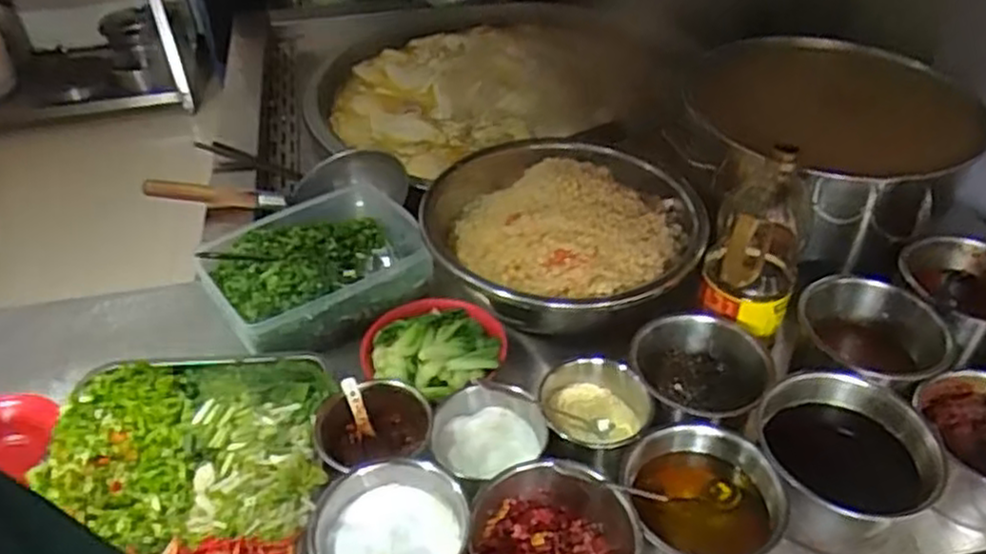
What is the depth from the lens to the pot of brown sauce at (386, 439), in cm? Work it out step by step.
Edge pixels: (313, 424), (431, 424)
Physical size across the line of sight ≈ 12.5 cm
Size in the image = 431 − 313 = 118 px
Focal length ≈ 750 px
Distance from the camera = focal length × physical size / size in the image = 750 × 12.5 / 118 = 79.4 cm
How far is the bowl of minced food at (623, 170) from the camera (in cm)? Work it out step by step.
Edge pixels: (420, 229), (708, 229)
Physical size across the line of sight ≈ 38.8 cm
Size in the image = 708 − 420 = 288 px
Distance from the camera = focal length × physical size / size in the image = 750 × 38.8 / 288 = 101.0 cm
